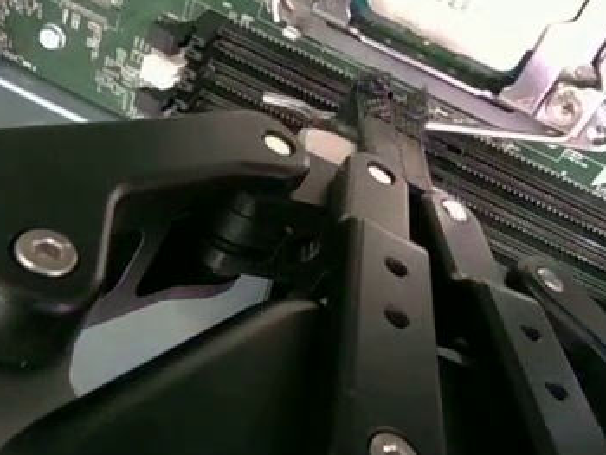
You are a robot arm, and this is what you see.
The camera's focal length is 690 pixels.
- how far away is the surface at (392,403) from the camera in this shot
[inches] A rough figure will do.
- The depth is 3 in.
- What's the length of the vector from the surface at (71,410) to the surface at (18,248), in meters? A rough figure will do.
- I get 0.02 m.
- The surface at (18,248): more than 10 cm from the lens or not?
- nope
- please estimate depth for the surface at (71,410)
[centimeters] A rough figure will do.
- Depth: 6 cm.
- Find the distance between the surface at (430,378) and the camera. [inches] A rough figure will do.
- The depth is 3 in.
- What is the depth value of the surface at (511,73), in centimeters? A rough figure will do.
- Maybe 16 cm.
